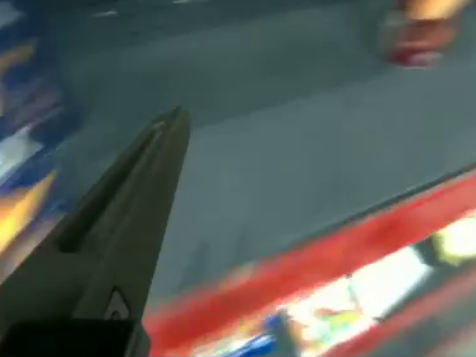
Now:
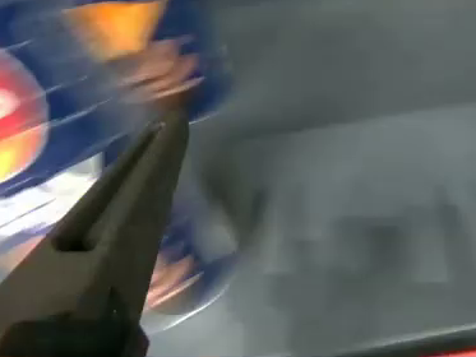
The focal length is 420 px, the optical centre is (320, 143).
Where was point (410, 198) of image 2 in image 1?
[235, 180]
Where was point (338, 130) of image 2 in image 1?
hidden
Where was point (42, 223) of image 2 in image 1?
out of view
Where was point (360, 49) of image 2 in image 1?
[182, 81]
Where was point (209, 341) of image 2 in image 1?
hidden
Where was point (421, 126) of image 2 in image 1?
[237, 131]
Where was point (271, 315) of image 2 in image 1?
hidden
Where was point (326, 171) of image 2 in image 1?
hidden
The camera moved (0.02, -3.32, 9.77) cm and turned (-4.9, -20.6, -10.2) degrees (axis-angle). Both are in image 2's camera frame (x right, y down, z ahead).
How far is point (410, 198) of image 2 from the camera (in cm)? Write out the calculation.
Match in image 1: (235, 180)
Lens distortion: small
With the camera's turn undone = (235, 180) rotated by (4.9, 20.6, 10.2) degrees = (385, 142)
Shift in y = 142 - 198 = -56 px
Pixels from centre = 142 - 143 = -1 px
Depth = (focal length * move down - pixels from centre * move ahead) / shift = (420 * (-3.32) - (-1) * 9.77) / (-56) = (-1394.4 - (-9.77)) / (-56) = -1384.63 / (-56) = 24.7 cm
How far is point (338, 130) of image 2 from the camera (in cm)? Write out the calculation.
Match in image 1: hidden, so can't triangulate
Depth by eye ≈ 28.0 cm
